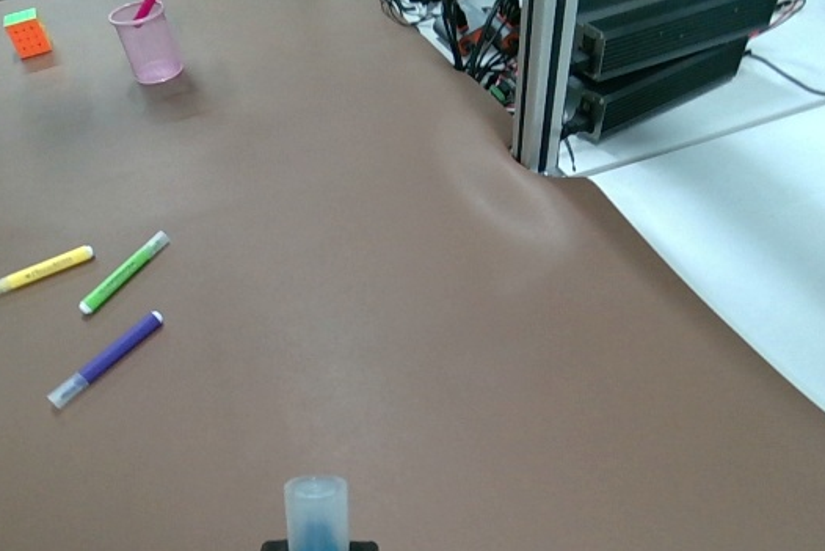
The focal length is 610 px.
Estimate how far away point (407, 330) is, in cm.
57.3
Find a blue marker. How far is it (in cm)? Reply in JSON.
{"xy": [316, 499], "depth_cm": 14.8}
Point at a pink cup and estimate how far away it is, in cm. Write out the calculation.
Position in the image: (152, 52)
Opposite edges: (126, 49), (172, 32)
Apparent size = sqrt((172 - 126)**2 + (49 - 32)**2) = 49 px
True size ~ 7.8 cm
Distance from the camera = focal length * true size / apparent size = 610 * 7.8 / 49 = 97.1 cm
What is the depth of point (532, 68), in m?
0.624
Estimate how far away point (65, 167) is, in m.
0.859
